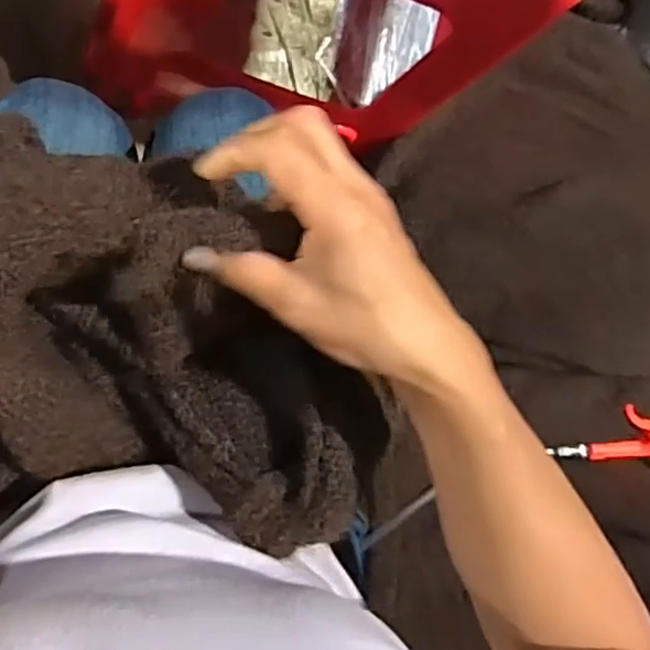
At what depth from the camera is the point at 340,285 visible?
11.62 inches

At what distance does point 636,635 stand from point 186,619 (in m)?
0.225

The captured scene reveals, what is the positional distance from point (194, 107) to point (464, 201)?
37.6 centimetres

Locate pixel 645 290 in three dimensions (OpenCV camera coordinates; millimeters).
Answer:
(310, -47, 758)

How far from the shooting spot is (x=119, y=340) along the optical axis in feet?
1.198

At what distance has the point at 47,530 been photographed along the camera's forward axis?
14.21 inches

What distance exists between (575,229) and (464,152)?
14.5 centimetres

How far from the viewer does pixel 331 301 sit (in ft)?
0.983

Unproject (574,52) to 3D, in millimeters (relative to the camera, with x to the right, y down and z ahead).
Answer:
(330, -382, 945)

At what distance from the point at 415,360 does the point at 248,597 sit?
0.123 metres

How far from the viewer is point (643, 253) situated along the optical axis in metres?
0.739

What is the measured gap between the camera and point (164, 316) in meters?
0.346

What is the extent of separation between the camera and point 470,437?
32.9 centimetres

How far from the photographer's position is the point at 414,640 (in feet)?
2.636

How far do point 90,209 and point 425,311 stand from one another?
15.7 cm

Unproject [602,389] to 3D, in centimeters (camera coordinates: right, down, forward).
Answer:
(28.4, 5.7, 81.9)

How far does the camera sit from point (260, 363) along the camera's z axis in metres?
0.406

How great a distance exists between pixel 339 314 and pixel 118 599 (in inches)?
6.01
